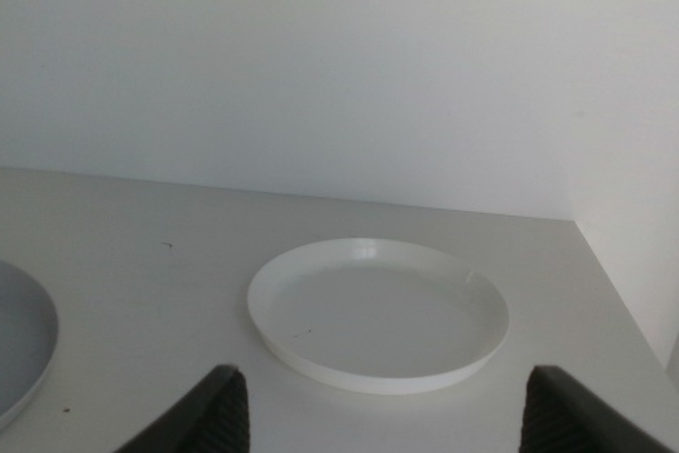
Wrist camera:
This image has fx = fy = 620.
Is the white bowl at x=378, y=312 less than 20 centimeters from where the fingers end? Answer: no
